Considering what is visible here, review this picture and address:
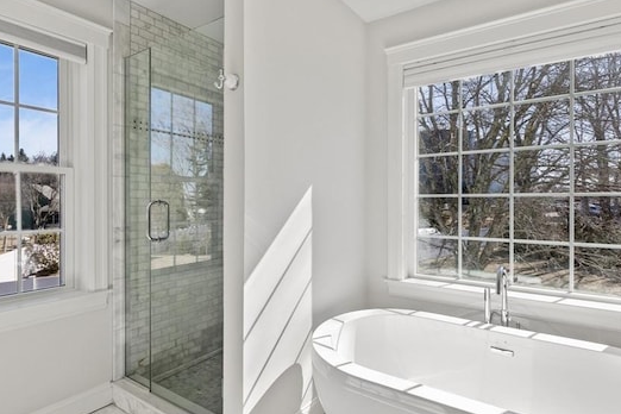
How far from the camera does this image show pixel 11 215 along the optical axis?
211 centimetres

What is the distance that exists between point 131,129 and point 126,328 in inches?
52.5

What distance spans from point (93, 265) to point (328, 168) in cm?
161

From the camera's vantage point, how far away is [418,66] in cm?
252

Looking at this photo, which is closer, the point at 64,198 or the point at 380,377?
the point at 380,377

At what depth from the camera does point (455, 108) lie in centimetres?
250

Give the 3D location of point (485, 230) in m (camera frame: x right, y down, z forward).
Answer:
(1.14, 0.15, 2.37)

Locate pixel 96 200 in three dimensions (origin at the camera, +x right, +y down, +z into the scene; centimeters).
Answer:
(-136, -4, 241)

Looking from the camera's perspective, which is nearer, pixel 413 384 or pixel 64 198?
pixel 413 384

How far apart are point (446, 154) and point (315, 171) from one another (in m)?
0.96

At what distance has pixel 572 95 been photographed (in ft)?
6.86

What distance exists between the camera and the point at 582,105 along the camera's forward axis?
2.07 metres

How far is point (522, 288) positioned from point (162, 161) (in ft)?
7.88

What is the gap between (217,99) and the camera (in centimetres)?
219

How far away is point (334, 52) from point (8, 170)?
199 cm

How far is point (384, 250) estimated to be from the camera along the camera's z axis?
264cm

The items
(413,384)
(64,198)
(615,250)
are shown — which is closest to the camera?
(413,384)

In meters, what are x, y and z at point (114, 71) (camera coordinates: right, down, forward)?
(-1.27, -0.88, 2.50)

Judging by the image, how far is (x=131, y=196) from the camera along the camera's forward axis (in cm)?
252

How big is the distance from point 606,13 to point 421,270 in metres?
1.77

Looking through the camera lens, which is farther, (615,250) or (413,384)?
(615,250)

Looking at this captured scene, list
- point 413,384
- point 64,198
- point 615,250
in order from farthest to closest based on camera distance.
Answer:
point 64,198 → point 615,250 → point 413,384

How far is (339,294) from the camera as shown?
242 cm
